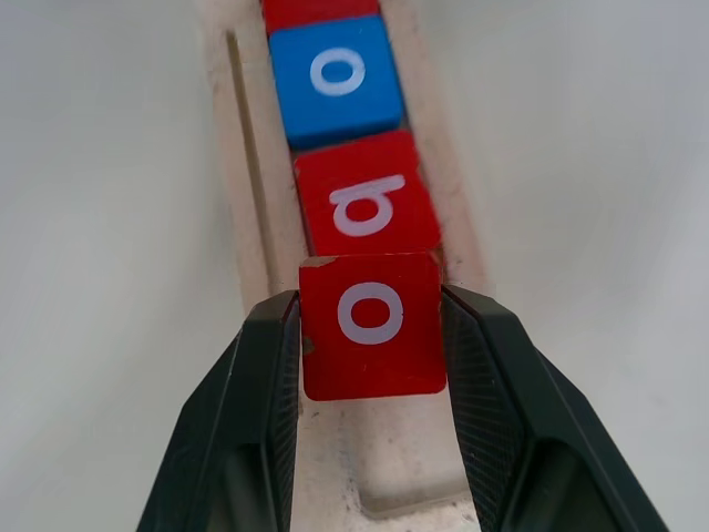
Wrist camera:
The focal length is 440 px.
* **estimated width of the tile at (334, 67):** 3 cm.
* **camera depth of the tile at (334, 67):** 12 cm.
